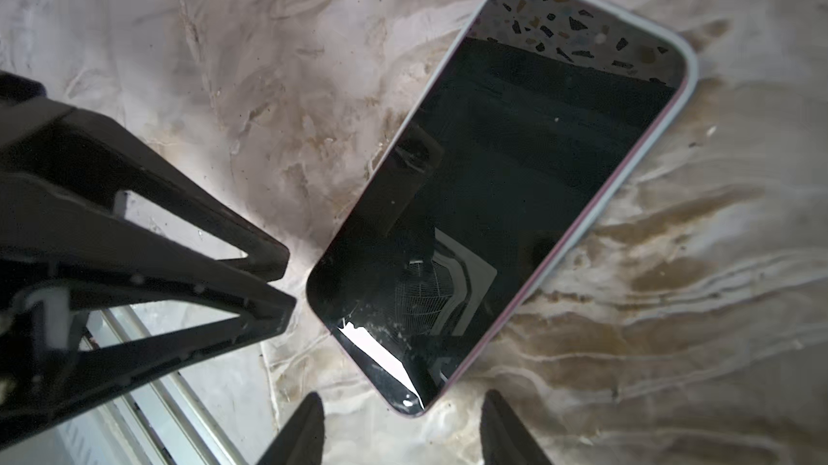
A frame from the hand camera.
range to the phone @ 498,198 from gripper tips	73 millimeters
